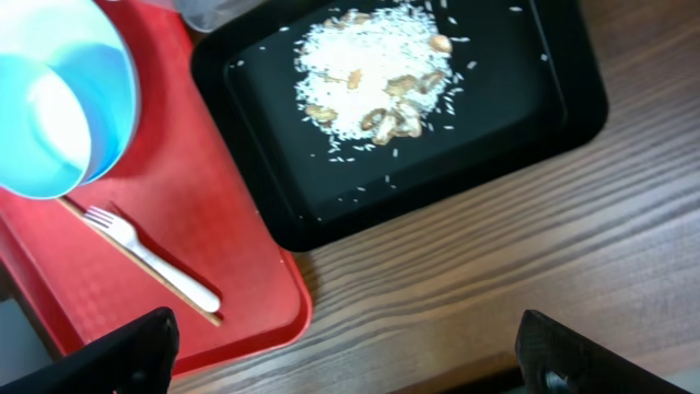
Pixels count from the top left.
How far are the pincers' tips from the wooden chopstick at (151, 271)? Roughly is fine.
Looks like 33 centimeters.
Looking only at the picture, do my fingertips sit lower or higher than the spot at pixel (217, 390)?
The fingertips are higher in the picture.
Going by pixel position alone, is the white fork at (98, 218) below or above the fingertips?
In the picture, the white fork at (98, 218) is above the fingertips.
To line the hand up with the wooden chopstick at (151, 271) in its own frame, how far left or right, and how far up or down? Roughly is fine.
It's 20 centimeters to the left and 15 centimeters down.
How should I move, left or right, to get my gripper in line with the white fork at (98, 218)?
Going by the photo, left.
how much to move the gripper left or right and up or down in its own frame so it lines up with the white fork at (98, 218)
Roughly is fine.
The in-plane displacement from the gripper axis to the white fork at (98, 218) amounts to 25 centimeters to the left and 10 centimeters down.
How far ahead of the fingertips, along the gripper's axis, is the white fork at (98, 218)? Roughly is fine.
About 24 centimeters.
